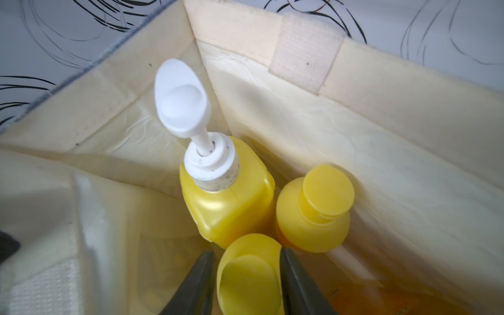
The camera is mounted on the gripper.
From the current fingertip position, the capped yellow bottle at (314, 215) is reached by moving 39 mm right, 13 mm up and 16 mm forward.
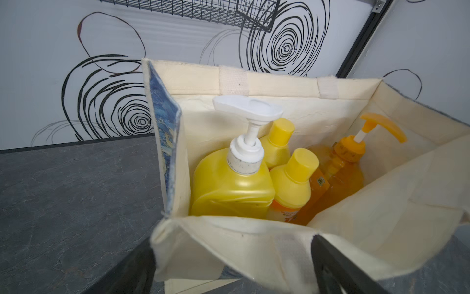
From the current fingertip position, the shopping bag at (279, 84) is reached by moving 65 mm right, 60 mm up and 181 mm forward.
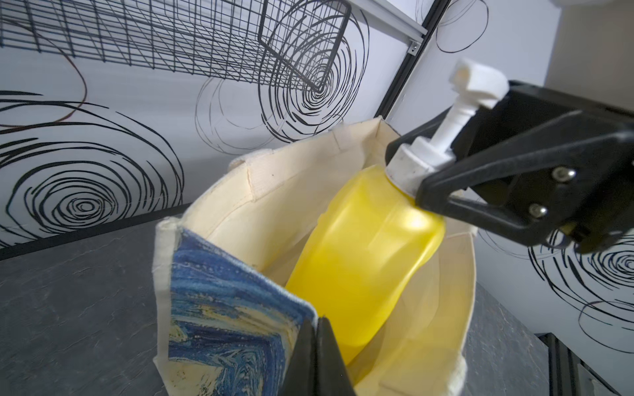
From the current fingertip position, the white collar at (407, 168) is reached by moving 50 mm right, 48 mm up and 53 mm forward.
